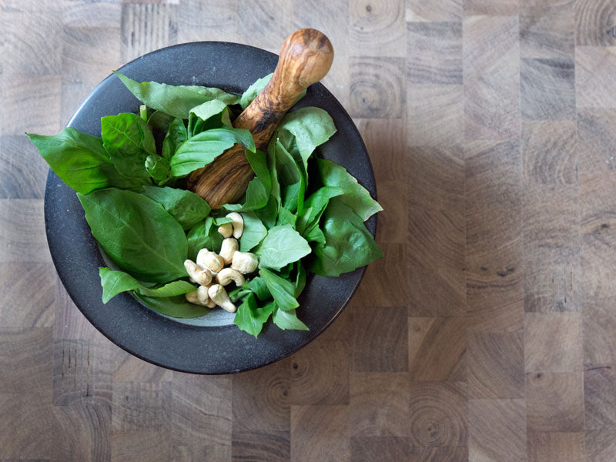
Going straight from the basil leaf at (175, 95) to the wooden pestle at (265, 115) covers 60 mm.
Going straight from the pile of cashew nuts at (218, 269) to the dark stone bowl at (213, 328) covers 41 mm.
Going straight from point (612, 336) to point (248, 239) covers 351 mm.
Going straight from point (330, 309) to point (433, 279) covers 177 mm.
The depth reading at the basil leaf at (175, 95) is 587 mm.
